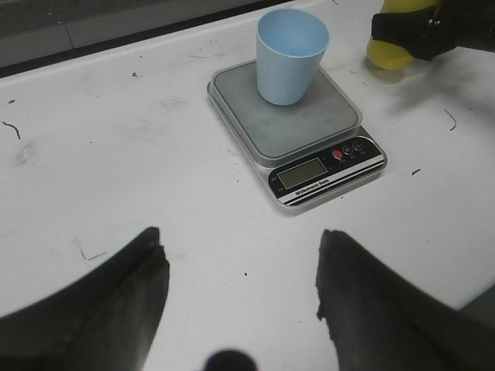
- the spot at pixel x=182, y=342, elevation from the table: 0.0 centimetres
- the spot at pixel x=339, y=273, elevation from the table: 26.3 centimetres
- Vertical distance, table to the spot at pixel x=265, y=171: 2.1 centimetres
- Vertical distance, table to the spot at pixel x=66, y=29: 3.9 centimetres
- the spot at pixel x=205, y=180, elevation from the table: 0.0 centimetres
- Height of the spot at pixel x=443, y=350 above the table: 29.7 centimetres
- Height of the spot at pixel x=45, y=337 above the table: 29.2 centimetres
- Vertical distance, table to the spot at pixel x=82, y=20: 5.2 centimetres
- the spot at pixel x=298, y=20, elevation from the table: 11.3 centimetres
